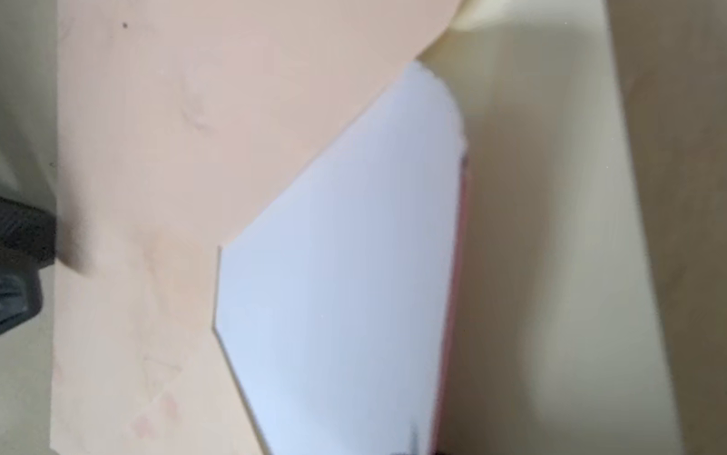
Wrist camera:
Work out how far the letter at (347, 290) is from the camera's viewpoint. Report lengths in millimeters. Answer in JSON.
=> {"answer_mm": 107}
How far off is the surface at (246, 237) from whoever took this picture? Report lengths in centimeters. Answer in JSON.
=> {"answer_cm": 12.2}
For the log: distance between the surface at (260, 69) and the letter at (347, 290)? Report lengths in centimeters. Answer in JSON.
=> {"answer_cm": 4.0}
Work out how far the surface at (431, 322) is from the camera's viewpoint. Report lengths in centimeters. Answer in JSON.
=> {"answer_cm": 9.7}
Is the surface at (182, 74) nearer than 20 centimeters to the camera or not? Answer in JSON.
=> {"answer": true}
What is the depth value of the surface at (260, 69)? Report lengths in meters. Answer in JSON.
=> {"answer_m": 0.109}
